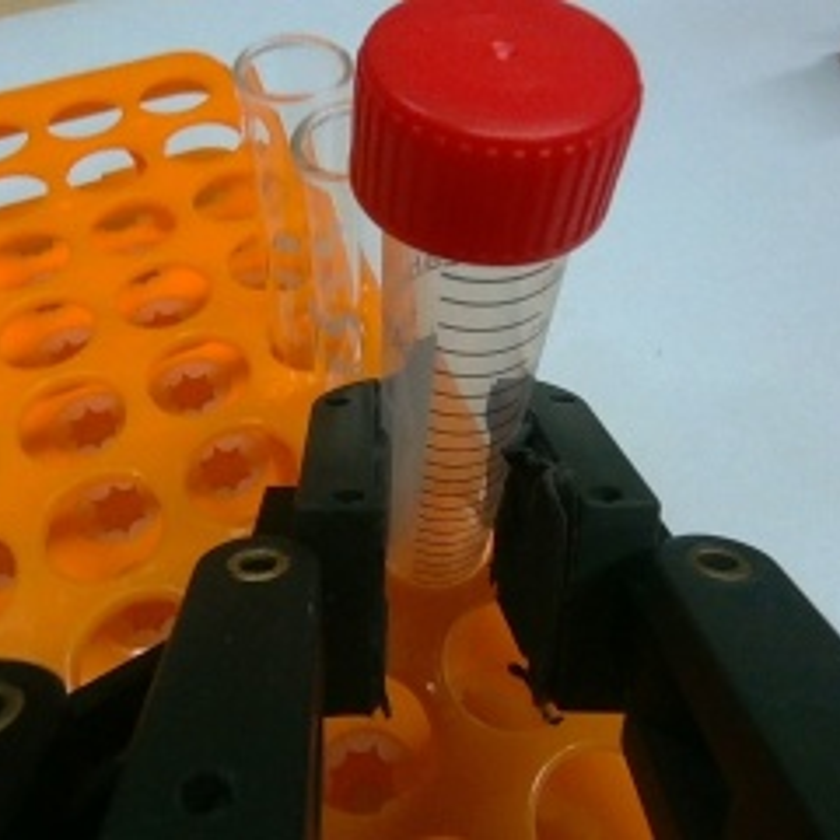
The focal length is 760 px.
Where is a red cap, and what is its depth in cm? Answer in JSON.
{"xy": [498, 78], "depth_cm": 4.5}
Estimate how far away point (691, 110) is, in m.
0.268
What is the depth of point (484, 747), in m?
0.098
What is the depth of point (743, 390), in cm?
19.3
